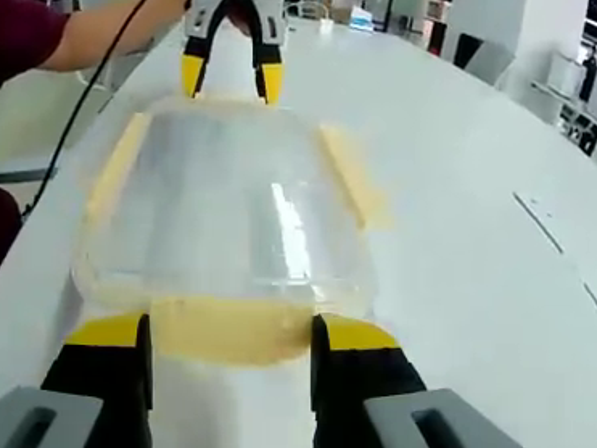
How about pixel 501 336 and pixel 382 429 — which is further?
pixel 501 336

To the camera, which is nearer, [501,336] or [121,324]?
[121,324]

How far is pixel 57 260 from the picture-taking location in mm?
199

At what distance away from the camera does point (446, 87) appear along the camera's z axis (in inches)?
33.88

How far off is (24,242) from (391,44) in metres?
1.61

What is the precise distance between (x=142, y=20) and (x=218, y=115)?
207 mm

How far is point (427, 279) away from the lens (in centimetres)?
26.8

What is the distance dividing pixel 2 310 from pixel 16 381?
0.181 ft

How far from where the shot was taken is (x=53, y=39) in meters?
0.32

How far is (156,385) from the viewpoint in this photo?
160mm

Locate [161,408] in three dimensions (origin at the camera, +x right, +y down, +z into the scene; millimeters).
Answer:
(-66, 101, 151)

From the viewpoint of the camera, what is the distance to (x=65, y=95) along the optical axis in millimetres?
2173

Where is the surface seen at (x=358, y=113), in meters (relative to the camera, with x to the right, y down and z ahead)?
(0.102, -0.176, 0.533)

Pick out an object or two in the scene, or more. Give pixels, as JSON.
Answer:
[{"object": "clear lid", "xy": [222, 205]}]

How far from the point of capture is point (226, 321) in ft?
0.40

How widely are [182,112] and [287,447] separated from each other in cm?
25.7

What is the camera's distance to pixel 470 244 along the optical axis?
316 mm

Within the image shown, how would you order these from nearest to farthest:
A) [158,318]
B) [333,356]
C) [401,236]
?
[333,356]
[158,318]
[401,236]
